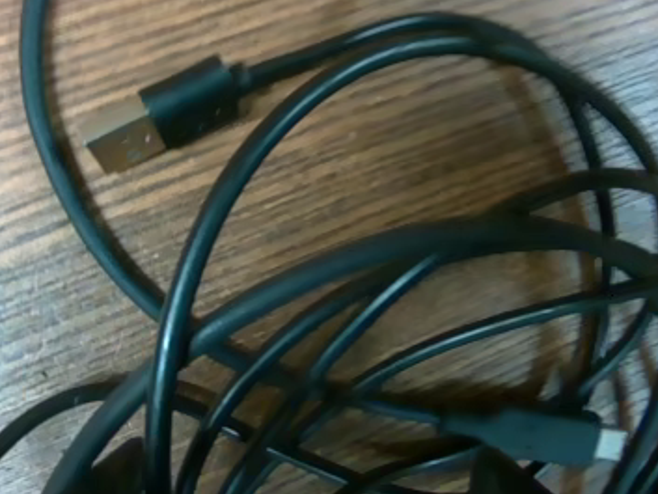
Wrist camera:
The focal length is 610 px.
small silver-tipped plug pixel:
(573, 431)
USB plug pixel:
(168, 107)
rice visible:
no
